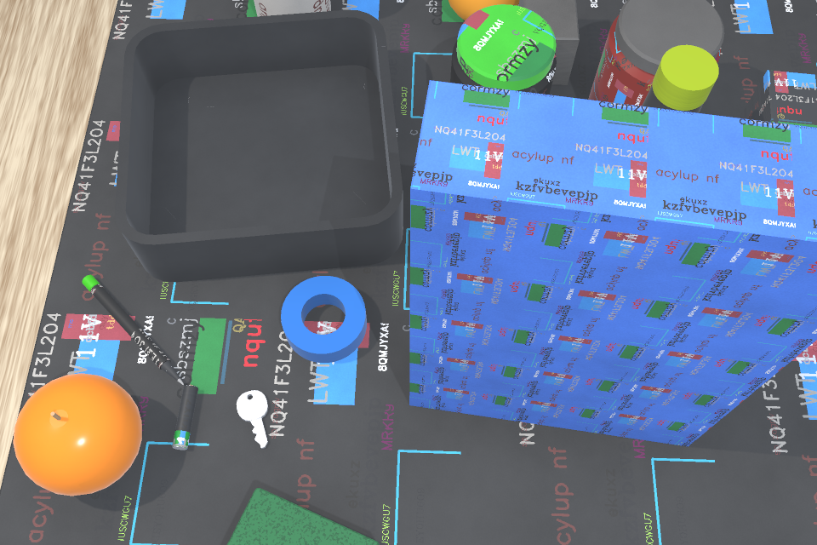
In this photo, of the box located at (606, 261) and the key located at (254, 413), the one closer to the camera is the box.
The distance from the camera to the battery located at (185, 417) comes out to 58.4 centimetres.
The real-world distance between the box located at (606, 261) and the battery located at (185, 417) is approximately 34.4 centimetres.
